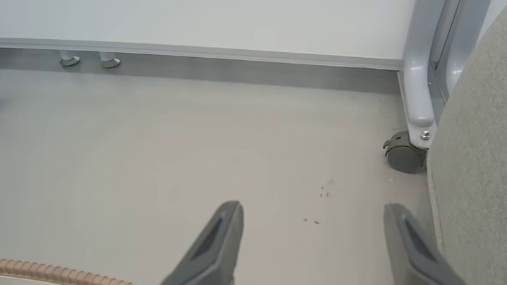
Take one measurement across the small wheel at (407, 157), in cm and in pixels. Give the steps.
Real size ≈ 6.2 cm
Edges: (390, 139), (419, 170)
Size in pixels = √((419 - 390)² + (170 - 139)²) = 42 px
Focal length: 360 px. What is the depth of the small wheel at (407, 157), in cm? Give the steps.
Distance from the camera = focal length × real size / size in pixels = 360 × 6.2 / 42 = 53.1 cm
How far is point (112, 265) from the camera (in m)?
0.431
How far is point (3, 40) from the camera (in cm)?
64.8
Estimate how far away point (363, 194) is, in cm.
50.4
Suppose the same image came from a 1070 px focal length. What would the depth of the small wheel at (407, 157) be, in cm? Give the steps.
Distance from the camera = focal length × real size / size in pixels = 1070 × 6.2 / 42 = 158.0 cm
